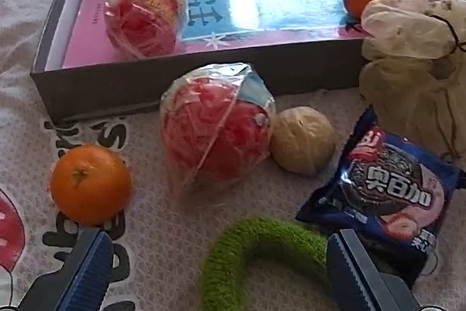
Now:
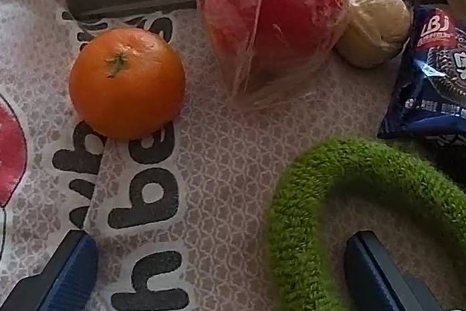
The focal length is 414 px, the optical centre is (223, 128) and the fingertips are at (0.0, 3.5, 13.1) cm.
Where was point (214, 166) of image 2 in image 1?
[153, 243]
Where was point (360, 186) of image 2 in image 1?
[272, 252]
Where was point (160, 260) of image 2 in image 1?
[120, 307]
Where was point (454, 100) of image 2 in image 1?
[354, 205]
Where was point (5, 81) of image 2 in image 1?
[6, 181]
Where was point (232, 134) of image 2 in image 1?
[169, 221]
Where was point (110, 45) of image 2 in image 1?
[75, 161]
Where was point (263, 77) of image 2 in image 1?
[195, 186]
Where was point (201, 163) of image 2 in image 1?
[144, 241]
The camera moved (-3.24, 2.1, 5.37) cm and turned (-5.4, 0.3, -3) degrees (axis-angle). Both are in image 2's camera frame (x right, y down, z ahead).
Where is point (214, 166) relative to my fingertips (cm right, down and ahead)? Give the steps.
In image 1: (153, 243)
Lens distortion: small
Corrected for the turn = (153, 243) rotated by (5.4, -0.3, 3) degrees = (147, 198)
Parallax in x = 147 - 214 = -67 px
Pixels from centre = 147 - 223 = -76 px
Depth = (focal length · move right - pixels from centre · move ahead) / parallax = (414 · (-3.24) - (-76) · 5.37) / (-67) = (-1341.36 - (-408.12)) / (-67) = -933.24 / (-67) = 13.9 cm
Right of the camera = (x - centre x) · depth / focal length = (214 - 223) · 13.9 / 414 = -0.3 cm
Down from the camera = (y - centre y) · depth / focal length = (166 - 128) · 13.9 / 414 = 1.3 cm
Offset = (right, down, depth) - fingertips = (-0.3, 1.3, 13.9) - (0.0, 3.5, 13.1) = (-0.3, -2.2, 0.8) cm
Would closing now pinch that exact spot? no
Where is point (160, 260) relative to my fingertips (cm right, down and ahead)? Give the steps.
In image 1: (120, 307)
Lens distortion: too large to triangulate
Estimated depth ≈ 11.3 cm
Right of the camera ≈ -1.8 cm
Down from the camera ≈ 3.8 cm
Offset = (right, down, depth) - fingertips = (-1.8, 3.8, 11.3) - (0.0, 3.5, 13.1) = (-1.8, 0.3, -1.8) cm
Would closing now pinch that exact spot? yes
